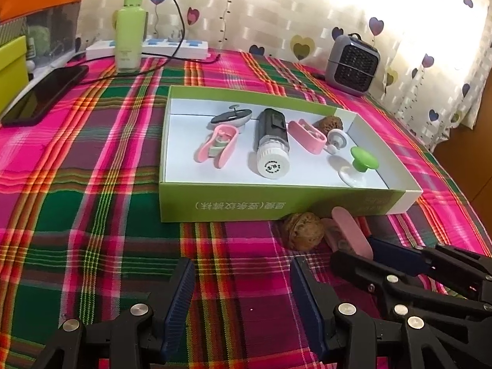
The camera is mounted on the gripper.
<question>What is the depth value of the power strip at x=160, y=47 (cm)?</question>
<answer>About 36.7 cm.</answer>
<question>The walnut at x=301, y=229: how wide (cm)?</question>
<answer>About 2.8 cm.</answer>
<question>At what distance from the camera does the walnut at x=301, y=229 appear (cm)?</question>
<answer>About 14.7 cm.</answer>
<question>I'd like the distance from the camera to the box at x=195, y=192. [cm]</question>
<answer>About 13.4 cm.</answer>
